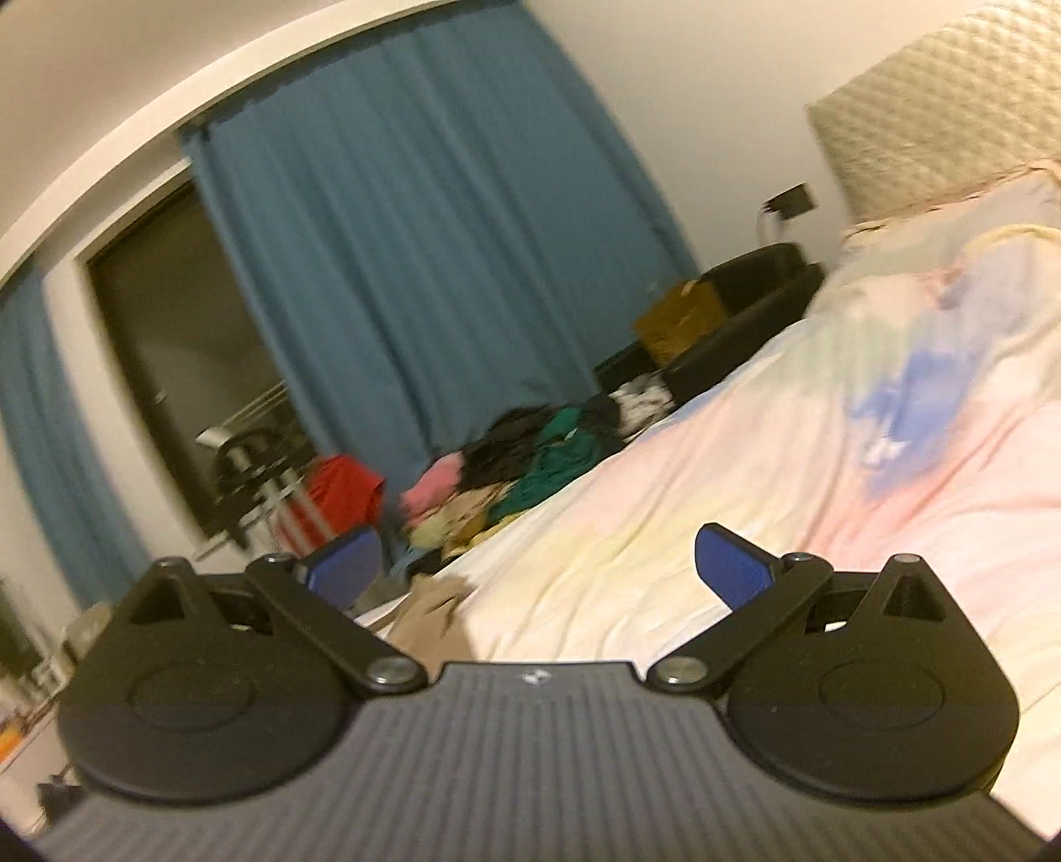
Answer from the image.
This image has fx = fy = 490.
| the black garment seen at x=502, y=456 long side | 16 inches |
| the black garment seen at x=502, y=456 camera range | 58 inches |
| line length the black garment seen at x=502, y=456 to the sheet seen at x=896, y=420 | 46 inches |
